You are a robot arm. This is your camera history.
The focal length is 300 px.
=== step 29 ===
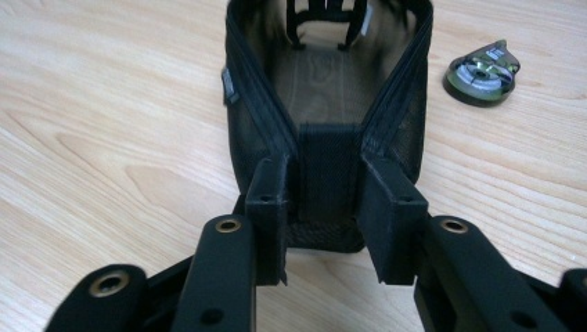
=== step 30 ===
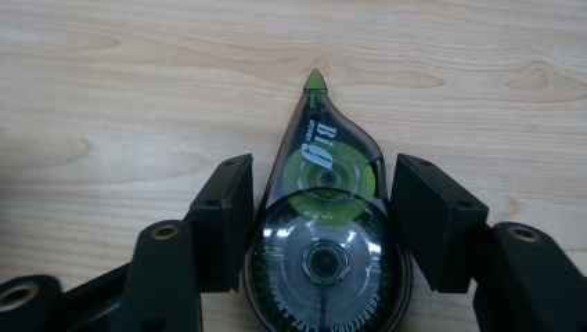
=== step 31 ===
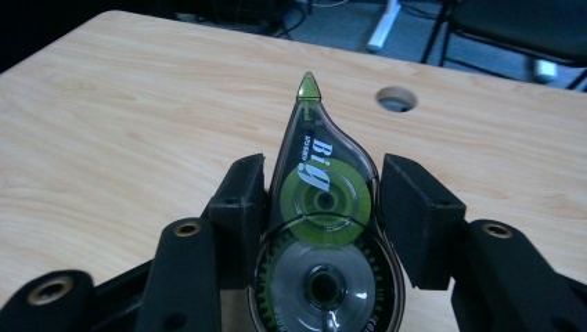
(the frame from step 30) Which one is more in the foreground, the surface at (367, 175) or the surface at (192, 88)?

surface at (367, 175)

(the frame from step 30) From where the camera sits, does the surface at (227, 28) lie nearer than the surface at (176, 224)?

No

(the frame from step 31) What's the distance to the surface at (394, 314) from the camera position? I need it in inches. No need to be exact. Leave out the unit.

3

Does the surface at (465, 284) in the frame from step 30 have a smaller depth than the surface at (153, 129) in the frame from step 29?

Yes

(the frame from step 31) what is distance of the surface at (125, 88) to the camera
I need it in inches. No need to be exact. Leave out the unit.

16

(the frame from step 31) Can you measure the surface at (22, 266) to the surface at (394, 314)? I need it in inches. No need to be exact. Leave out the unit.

12

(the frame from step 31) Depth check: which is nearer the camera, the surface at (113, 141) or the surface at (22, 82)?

surface at (113, 141)

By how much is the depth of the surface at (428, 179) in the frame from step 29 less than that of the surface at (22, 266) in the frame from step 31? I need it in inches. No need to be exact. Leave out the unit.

3

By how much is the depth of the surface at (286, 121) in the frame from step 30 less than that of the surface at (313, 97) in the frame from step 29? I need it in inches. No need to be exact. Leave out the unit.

4

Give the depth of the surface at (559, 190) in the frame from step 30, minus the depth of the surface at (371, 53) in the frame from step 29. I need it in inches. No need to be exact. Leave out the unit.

-5

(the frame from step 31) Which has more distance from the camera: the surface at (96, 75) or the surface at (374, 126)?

surface at (96, 75)

